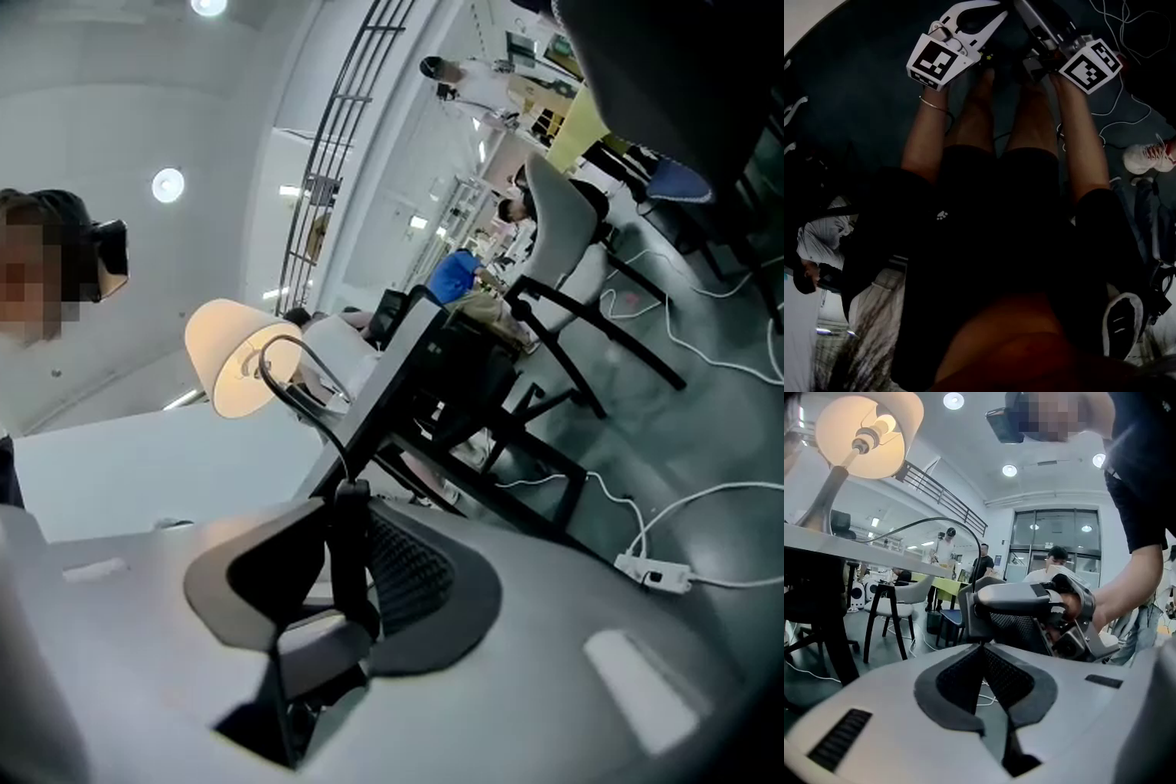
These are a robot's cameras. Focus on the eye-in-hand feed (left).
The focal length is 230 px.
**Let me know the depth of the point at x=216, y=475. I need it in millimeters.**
1618 mm.

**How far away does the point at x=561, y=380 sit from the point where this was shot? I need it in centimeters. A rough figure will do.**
119 cm.

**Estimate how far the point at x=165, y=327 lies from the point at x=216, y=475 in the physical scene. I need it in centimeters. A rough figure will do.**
444 cm.

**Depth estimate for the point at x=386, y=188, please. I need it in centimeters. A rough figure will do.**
252 cm.

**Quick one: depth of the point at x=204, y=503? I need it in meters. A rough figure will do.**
1.43 m.

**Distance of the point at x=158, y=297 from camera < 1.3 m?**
No.

